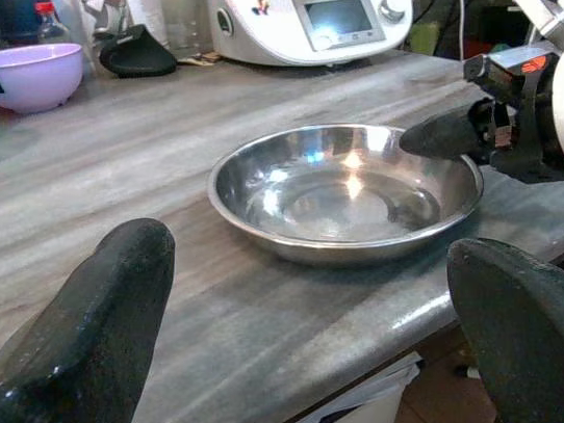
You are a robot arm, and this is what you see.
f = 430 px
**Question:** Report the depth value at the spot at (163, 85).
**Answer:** 55.9 cm.

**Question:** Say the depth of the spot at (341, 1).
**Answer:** 56.1 cm.

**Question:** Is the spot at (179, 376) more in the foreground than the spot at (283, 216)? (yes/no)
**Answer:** Yes.

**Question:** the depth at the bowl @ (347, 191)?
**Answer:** 27.7 cm.

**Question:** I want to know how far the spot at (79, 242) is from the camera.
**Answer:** 25.4 cm.

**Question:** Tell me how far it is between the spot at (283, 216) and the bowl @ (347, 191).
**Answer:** 4.7 cm.

